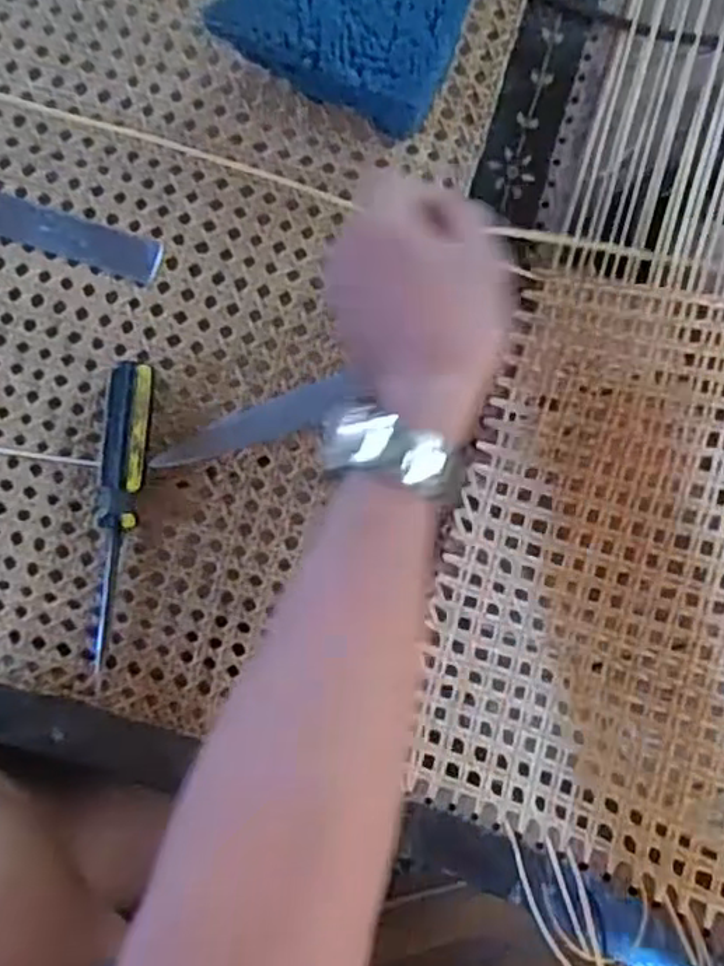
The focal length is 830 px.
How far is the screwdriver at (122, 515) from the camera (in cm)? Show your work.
Edges: (128, 361), (102, 664)
Real size parallel to the image plane: about 15.6 cm
Size in the image = sqrt((128 - 102)^2 + (664 - 361)^2) = 304 px
Distance from the camera = focal length * real size / size in the image = 830 * 15.6 / 304 = 42.6 cm
